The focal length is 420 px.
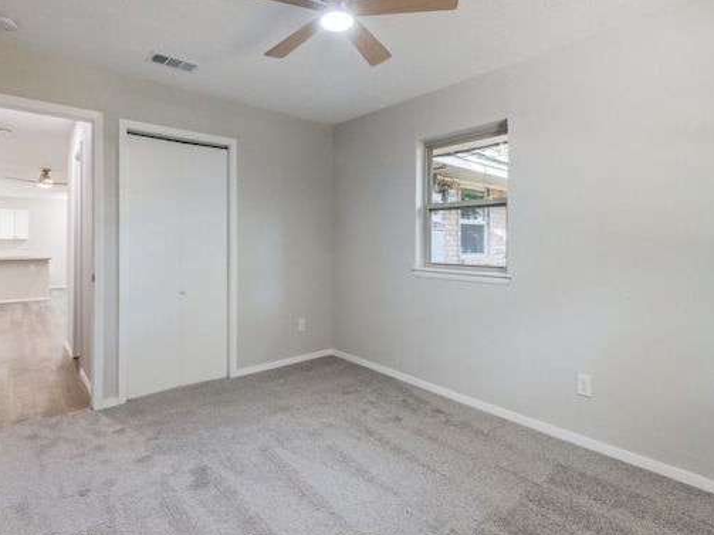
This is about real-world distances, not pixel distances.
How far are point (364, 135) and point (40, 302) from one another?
26.2 ft

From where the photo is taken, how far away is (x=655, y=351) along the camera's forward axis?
2.43 m

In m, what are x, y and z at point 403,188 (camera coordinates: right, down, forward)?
(0.41, -0.71, 3.74)

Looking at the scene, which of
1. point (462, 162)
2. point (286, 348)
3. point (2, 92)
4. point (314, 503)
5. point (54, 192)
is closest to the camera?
point (314, 503)

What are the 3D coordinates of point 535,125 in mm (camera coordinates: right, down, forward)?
(1189, -953, 2843)

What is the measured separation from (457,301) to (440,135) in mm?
1345

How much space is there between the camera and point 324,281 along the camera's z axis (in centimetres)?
450

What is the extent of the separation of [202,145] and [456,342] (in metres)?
2.70

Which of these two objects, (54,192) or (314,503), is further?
(54,192)

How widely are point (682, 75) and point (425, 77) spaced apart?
5.09 ft

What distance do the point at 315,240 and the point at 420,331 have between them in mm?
1466

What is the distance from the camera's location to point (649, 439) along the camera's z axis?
8.10 ft

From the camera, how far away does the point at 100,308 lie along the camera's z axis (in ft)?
10.0

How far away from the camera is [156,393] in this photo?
3.38 metres

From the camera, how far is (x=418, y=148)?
361 centimetres

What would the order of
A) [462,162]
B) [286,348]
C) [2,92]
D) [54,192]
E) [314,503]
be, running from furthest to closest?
[54,192] > [286,348] > [462,162] > [2,92] > [314,503]

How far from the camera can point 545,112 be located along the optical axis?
9.14 ft

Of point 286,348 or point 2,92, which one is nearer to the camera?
point 2,92

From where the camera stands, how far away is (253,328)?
3.98 metres

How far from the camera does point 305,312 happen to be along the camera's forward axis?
4.36 meters

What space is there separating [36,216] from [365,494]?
1089cm

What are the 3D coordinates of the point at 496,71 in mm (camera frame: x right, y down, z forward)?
(993, -1409, 3017)
